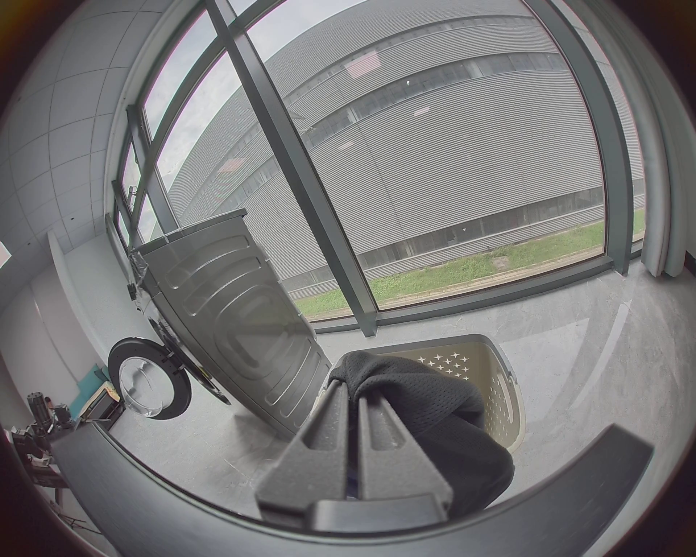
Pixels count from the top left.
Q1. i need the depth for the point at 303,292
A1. 49.1 inches

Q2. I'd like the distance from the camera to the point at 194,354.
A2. 14.6 inches

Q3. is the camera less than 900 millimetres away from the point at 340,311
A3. no

